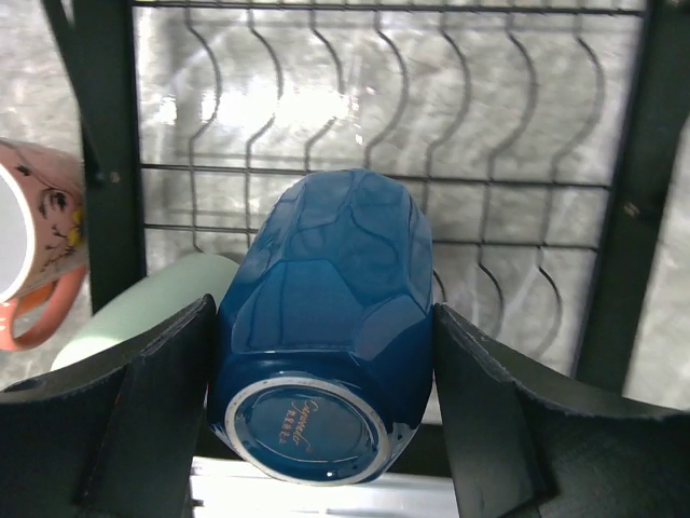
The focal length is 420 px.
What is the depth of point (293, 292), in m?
0.12
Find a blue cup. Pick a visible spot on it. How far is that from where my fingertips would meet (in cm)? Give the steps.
Where the fingertips would meet: pixel (326, 312), depth ≈ 14.9 cm
Blue cup: pixel (319, 389), depth ≈ 10.3 cm
Ahead = object depth - fingertip depth = 10.3 - 14.9 = -4.6 cm
Right of the fingertips ≈ 0.0 cm
Down from the fingertips ≈ 1.4 cm
Total distance = √(ahead² + right² + down²) = √((-4.6)² + 0.0² + 1.4²) = 4.8 cm
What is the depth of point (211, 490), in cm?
33.4
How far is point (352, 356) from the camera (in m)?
0.10
